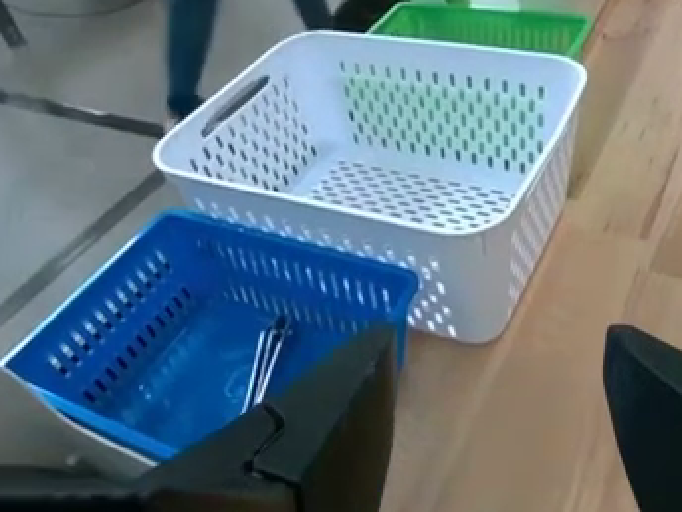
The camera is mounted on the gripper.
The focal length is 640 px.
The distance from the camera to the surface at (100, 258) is 188.0 centimetres.
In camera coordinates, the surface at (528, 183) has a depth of 26.1 centimetres.
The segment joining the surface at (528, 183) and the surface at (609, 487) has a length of 12.9 centimetres.
